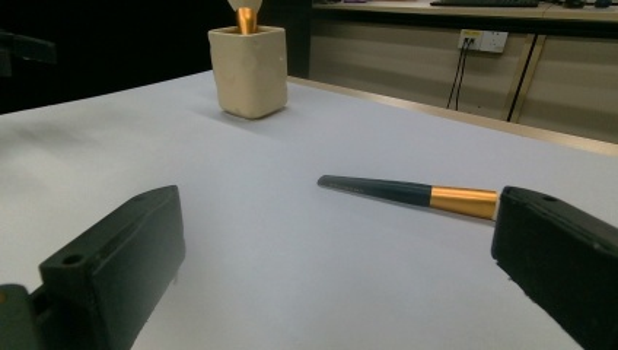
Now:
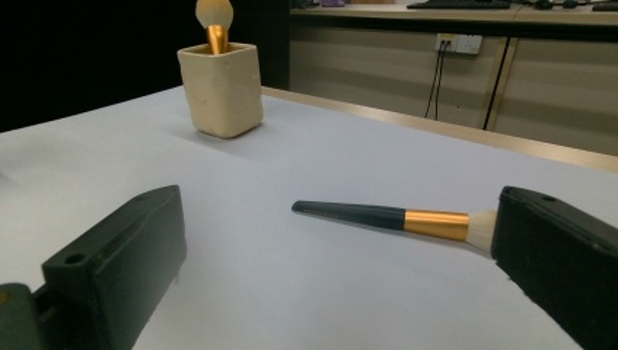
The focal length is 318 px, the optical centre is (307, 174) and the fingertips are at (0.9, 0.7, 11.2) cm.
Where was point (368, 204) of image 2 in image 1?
[394, 180]
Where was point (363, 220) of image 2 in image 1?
[389, 196]
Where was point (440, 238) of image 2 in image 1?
[466, 215]
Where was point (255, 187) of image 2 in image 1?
[280, 163]
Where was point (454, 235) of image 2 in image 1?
[480, 212]
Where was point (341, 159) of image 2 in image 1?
[365, 141]
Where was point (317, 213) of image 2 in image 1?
[342, 188]
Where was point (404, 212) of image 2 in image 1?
[430, 188]
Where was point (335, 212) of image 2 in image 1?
[361, 187]
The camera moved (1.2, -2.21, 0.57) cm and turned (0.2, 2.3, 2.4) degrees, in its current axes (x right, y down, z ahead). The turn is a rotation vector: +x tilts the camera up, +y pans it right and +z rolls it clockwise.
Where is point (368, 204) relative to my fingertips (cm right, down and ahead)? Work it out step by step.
Match in image 1: (394, 180)
Lens distortion: small
Corrected for the turn = (394, 180) rotated by (-0.2, -2.3, -2.4) degrees = (381, 178)
Parallax in y = 178 - 204 = -26 px
Pixels from centre = 178 - 174 = 4 px
Depth = (focal length · move down - pixels from centre · move ahead) / parallax = (318 · (-2.21) - 4 · 0.57) / (-26) = (-702.78 - 2.28) / (-26) = -705.06 / (-26) = 27.1 cm
Right of the camera = (x - centre x) · depth / focal length = (368 - 307) · 27.1 / 318 = 5.2 cm
Down from the camera = (y - centre y) · depth / focal length = (204 - 174) · 27.1 / 318 = 2.6 cm
Offset = (right, down, depth) - fingertips = (5.2, 2.6, 27.1) - (0.9, 0.7, 11.2) = (4.3, 1.9, 15.9) cm
Between the fingers? no
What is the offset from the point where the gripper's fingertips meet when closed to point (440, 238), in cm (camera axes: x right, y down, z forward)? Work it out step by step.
Match in image 1: (466, 215)
Lens distortion: small
Corrected for the turn = (466, 215) rotated by (-0.2, -2.3, -2.4) degrees = (452, 209)
Parallax in y = 209 - 238 = -29 px
Pixels from centre = 209 - 174 = 35 px
Depth = (focal length · move down - pixels from centre · move ahead) / parallax = (318 · (-2.21) - 35 · 0.57) / (-29) = (-702.78 - 19.95) / (-29) = -722.73 / (-29) = 24.9 cm
Right of the camera = (x - centre x) · depth / focal length = (440 - 307) · 24.9 / 318 = 10.4 cm
Down from the camera = (y - centre y) · depth / focal length = (238 - 174) · 24.9 / 318 = 5.0 cm
Offset = (right, down, depth) - fingertips = (10.4, 5.0, 24.9) - (0.9, 0.7, 11.2) = (9.5, 4.3, 13.7) cm
Between the fingers? no
